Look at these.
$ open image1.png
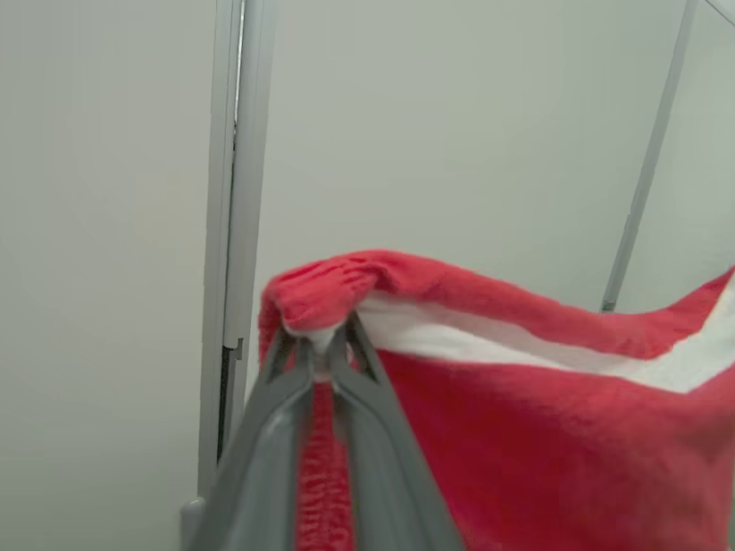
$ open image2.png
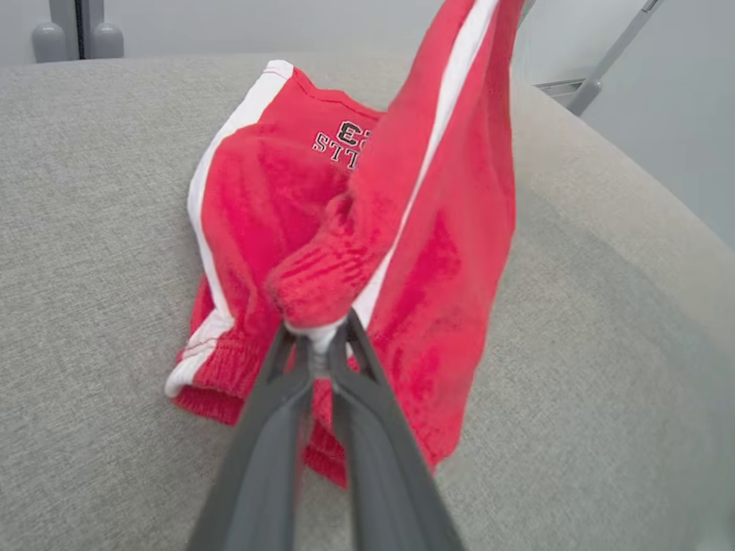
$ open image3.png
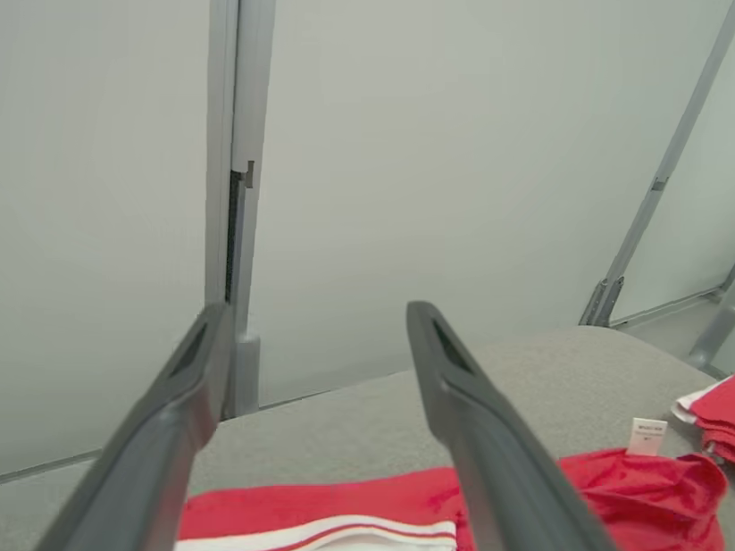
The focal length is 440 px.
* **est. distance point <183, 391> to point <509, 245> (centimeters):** 88
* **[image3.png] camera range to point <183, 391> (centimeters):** 7
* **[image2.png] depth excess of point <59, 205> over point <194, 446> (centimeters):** 4
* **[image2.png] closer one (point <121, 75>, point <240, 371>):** point <240, 371>
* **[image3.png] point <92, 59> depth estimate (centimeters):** 40
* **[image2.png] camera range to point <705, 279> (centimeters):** 44
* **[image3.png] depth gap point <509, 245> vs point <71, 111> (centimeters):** 49
